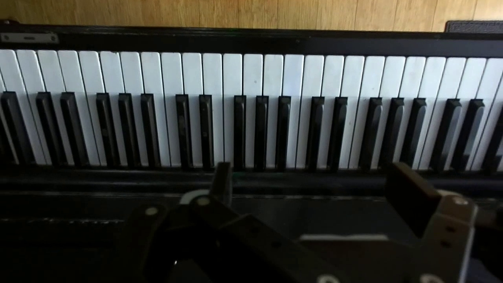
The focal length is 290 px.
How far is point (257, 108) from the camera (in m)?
0.348
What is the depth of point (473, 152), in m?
0.372
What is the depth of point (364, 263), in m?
0.086
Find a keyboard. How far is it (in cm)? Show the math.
Location: (126, 97)
Edge pixels: (250, 170), (252, 30)
Size in the image = sqrt((252 - 250)^2 + (170 - 30)^2) = 140 px
Physical size ≈ 17.6 cm
Depth = focal length * physical size / size in the image = 290 * 17.6 / 140 = 36.5 cm
